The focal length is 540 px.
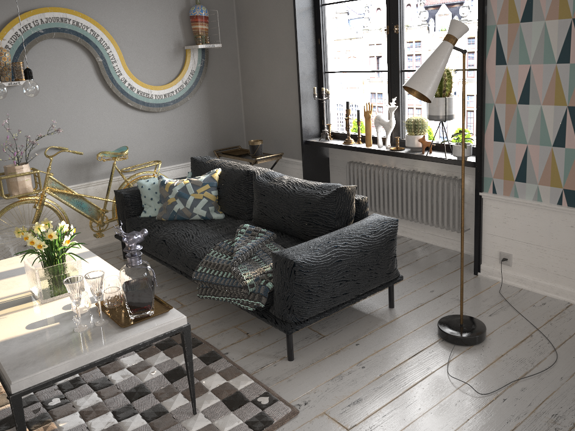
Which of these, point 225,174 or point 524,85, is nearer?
point 524,85

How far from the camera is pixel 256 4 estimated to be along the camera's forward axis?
5012mm

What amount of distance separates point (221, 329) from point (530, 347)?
67.6 inches

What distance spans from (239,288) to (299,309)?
36cm

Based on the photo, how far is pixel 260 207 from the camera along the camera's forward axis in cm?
367

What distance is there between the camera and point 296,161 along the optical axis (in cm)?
506

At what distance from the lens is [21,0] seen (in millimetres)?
4078

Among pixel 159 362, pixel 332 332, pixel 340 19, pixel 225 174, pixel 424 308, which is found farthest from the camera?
pixel 340 19

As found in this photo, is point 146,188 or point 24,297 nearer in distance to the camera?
point 24,297

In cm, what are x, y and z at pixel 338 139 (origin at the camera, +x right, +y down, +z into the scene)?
(46, -69, 485)

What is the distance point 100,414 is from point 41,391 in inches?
16.1

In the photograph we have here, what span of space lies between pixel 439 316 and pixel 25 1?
3.83 metres

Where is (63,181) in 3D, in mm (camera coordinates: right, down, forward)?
(-1912, -294, 4572)

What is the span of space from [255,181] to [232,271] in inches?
35.9

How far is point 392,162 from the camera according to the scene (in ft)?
15.0

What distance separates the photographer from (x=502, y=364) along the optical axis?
2787mm

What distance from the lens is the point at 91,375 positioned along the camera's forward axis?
9.46ft

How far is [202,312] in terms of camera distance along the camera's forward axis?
352 cm

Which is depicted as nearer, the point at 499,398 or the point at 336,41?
the point at 499,398

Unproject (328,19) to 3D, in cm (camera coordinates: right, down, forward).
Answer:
(38, -180, 485)

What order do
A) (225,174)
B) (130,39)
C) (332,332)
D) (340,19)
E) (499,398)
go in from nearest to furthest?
(499,398)
(332,332)
(225,174)
(130,39)
(340,19)

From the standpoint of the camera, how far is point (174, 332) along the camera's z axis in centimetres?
235

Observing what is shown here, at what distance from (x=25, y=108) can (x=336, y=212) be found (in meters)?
2.73
